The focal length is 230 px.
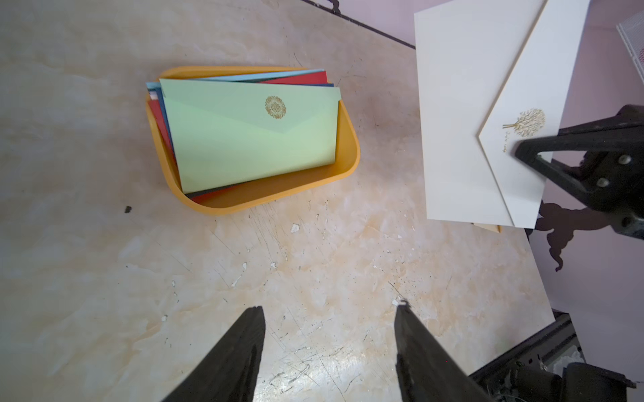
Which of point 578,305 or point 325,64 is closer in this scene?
point 325,64

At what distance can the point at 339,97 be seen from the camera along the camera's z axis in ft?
1.106

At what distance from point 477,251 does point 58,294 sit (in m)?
0.654

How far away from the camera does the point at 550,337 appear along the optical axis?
1.728 ft

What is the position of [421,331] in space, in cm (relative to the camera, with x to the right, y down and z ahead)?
(3.3, 4.4, 7.7)

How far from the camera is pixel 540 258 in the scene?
2.098ft

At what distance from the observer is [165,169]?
0.213 meters

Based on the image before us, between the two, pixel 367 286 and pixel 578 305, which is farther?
pixel 578 305

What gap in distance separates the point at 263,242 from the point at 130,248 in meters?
0.138

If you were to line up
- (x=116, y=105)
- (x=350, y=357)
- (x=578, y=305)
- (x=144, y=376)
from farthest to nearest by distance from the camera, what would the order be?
(x=578, y=305)
(x=350, y=357)
(x=116, y=105)
(x=144, y=376)

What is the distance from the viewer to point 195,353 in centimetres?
23.6

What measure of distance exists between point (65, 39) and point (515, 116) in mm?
486

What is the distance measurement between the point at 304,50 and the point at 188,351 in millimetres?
465

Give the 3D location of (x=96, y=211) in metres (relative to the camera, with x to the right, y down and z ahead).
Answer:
(-0.234, 0.019, 0.231)

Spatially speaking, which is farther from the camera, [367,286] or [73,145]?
[367,286]

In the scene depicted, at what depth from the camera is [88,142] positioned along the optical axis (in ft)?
0.799

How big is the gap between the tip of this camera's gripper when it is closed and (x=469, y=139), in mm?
217

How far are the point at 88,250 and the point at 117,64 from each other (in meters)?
0.210

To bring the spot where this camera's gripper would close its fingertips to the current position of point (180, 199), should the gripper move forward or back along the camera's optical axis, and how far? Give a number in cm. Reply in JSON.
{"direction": "forward", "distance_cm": 11.8}

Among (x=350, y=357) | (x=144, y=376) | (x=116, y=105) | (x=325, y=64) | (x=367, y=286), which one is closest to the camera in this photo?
(x=144, y=376)

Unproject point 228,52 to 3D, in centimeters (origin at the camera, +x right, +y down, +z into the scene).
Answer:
(-15.0, -20.6, 35.4)

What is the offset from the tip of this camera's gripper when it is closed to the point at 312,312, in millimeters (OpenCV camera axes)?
(-16, 100, 207)

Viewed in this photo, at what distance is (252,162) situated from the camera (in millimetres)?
280

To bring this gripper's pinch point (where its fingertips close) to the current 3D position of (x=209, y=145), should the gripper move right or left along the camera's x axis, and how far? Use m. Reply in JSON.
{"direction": "left", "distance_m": 0.124}

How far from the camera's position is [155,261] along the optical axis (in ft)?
0.795

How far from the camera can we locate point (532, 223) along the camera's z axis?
0.253 meters

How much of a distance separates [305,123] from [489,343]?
1.699 ft
